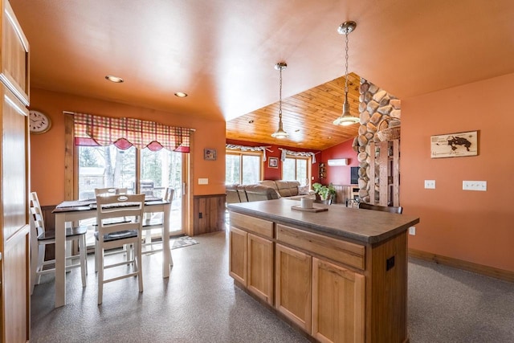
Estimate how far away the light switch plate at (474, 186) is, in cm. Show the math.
Endpoints: (462, 185), (487, 186)
True size ≈ 29.6 cm
Size in pixels = √((487 − 462)² + (186 − 185)²) = 25 px
Focal length ≈ 230 px
Distance from the camera = focal length × true size / size in pixels = 230 × 29.6 / 25 = 272.3 cm
